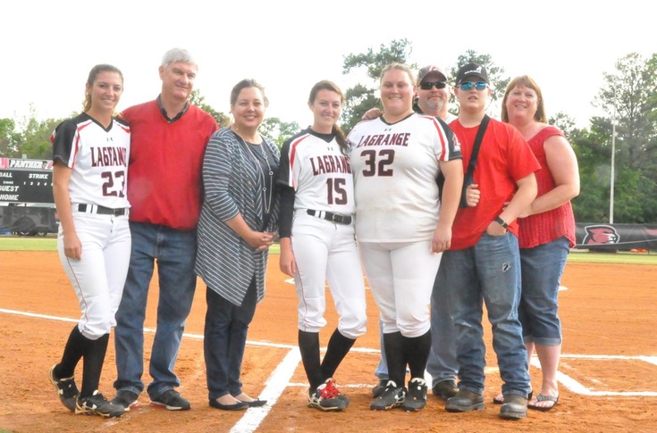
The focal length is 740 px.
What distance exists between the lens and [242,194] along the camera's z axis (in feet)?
14.3

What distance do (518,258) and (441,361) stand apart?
1009 mm

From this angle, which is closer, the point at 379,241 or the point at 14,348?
the point at 379,241

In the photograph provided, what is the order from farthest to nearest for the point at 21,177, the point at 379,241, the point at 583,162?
the point at 583,162 > the point at 21,177 > the point at 379,241

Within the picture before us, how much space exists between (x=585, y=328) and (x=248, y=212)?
17.1 feet

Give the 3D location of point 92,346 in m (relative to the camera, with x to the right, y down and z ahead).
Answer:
(-1.34, 0.74, 4.21)

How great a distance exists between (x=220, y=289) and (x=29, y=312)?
4929 mm

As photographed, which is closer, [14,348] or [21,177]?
[14,348]

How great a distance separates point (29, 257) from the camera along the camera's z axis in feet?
55.0

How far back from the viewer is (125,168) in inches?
170

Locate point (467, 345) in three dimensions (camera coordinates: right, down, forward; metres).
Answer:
(0.84, 0.79, 4.50)

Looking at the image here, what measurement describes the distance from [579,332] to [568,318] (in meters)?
1.26

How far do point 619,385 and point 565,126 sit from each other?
54.7 metres

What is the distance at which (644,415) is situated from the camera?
4.23 meters

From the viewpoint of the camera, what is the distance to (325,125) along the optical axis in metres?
4.39

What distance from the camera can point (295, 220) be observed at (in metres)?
4.34

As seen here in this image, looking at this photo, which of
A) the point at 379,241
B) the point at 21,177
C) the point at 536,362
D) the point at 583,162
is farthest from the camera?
the point at 583,162

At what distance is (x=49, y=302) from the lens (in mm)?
9383

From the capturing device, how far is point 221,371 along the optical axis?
4402mm

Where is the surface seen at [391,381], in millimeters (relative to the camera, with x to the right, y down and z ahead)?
(383, 997, 4461)

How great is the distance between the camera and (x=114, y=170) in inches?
167

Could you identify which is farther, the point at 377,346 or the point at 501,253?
the point at 377,346

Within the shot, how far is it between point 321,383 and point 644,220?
157 ft
